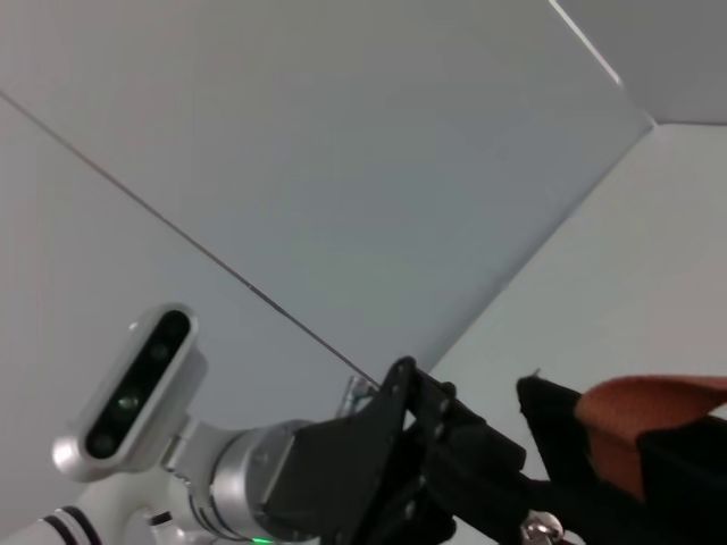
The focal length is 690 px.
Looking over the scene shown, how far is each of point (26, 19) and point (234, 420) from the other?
15.91 inches

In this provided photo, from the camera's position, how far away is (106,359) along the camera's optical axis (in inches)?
25.44

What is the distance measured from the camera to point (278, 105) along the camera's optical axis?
0.628 metres

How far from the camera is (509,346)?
671 mm

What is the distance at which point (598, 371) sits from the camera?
21.92 inches

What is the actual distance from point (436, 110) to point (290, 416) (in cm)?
34.3

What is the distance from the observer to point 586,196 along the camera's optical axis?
739mm

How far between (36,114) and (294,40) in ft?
0.744

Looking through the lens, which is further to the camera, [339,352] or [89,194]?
[339,352]

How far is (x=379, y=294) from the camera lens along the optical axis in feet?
2.309

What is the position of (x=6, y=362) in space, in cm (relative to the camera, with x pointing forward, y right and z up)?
(62.4, -32.8, -7.9)

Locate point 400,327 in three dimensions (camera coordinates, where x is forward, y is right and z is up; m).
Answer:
(0.720, 0.031, -0.056)

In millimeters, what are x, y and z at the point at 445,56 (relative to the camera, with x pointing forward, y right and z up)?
(659, 71, 208)

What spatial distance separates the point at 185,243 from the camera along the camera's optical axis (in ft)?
2.091

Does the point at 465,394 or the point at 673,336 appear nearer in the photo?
the point at 673,336

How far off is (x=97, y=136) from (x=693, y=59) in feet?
1.701

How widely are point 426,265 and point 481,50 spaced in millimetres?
217

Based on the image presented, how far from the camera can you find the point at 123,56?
58.4 cm

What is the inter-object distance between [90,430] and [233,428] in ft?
1.375

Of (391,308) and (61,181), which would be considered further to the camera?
(391,308)

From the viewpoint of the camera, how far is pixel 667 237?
0.606 metres
